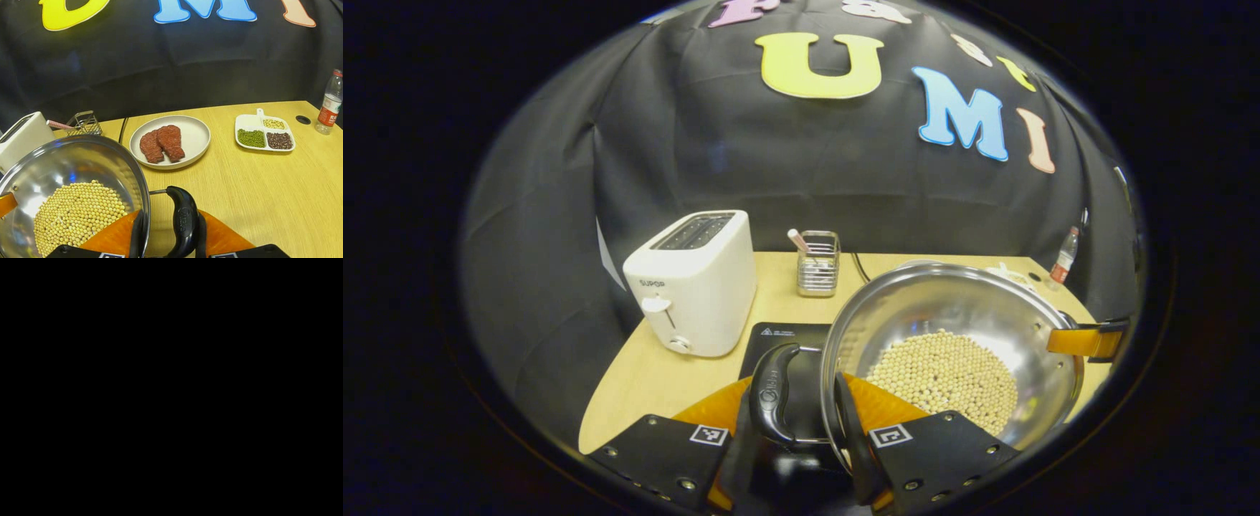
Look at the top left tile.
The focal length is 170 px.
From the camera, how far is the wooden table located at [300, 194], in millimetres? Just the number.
230

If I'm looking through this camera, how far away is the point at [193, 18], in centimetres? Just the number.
42.9

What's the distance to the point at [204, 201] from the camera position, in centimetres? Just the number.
28.0

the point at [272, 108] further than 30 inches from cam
No.

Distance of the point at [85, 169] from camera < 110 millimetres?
No.

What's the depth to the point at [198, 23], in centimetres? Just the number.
43.8

